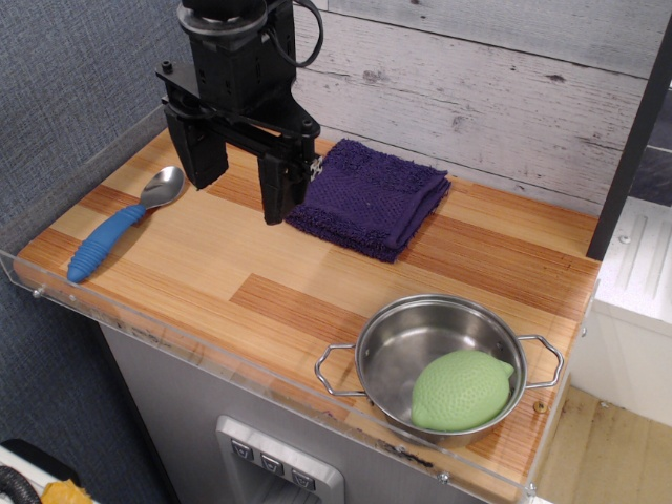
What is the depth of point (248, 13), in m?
0.283
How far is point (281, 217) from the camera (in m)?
0.340
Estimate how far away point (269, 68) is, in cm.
31.2
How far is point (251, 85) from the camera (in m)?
0.306
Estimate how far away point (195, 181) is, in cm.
36.7
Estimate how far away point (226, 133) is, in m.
0.335
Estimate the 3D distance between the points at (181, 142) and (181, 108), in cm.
1.9
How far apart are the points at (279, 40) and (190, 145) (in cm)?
7.9
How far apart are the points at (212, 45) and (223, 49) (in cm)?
0.6
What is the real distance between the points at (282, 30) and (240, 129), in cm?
5.4
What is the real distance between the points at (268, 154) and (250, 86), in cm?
3.3
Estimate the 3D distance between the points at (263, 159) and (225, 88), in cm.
3.7
